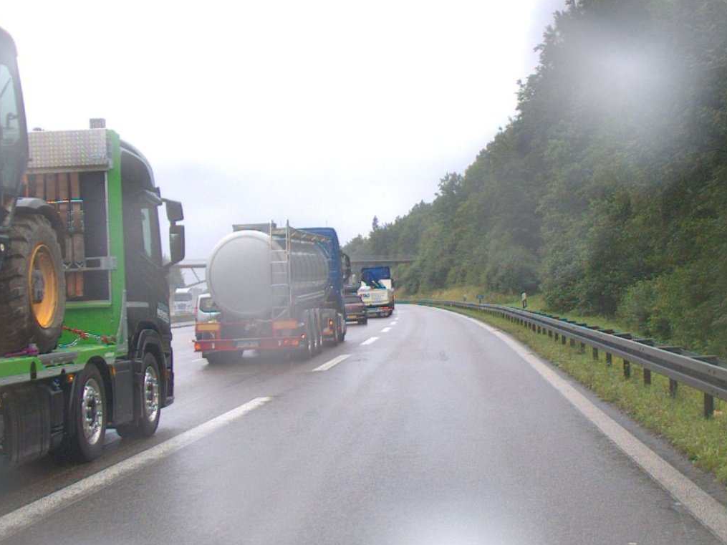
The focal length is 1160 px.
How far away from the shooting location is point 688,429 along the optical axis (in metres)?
10.9

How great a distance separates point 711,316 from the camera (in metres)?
34.2

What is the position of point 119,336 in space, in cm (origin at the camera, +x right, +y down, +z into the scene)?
(-245, 62, 1179)

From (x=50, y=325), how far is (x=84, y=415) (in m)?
1.01

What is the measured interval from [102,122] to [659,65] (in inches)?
712

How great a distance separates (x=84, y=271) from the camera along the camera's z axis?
1183 centimetres

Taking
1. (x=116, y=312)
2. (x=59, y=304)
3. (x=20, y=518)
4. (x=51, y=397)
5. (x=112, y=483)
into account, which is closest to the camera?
(x=20, y=518)

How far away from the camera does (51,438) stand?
394 inches

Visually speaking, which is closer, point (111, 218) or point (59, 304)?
point (59, 304)

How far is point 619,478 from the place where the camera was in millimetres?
9355

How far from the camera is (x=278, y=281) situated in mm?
27022

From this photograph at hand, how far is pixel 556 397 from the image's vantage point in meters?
16.6

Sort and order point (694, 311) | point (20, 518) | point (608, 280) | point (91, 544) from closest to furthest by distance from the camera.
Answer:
point (91, 544) → point (20, 518) → point (694, 311) → point (608, 280)

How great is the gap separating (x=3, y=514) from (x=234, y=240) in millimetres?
18788

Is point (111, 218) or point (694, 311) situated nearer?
point (111, 218)

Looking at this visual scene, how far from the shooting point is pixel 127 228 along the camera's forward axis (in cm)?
1203

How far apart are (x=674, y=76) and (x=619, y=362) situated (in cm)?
1055

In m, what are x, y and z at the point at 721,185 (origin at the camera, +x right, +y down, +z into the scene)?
(10.07, -2.34, 32.03)

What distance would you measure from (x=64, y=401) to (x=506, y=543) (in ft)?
15.7

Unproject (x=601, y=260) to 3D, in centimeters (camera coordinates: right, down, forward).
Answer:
(1197, -58, 5773)

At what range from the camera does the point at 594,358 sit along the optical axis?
21.6m

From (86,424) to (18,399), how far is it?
186 cm

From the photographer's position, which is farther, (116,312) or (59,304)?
(116,312)
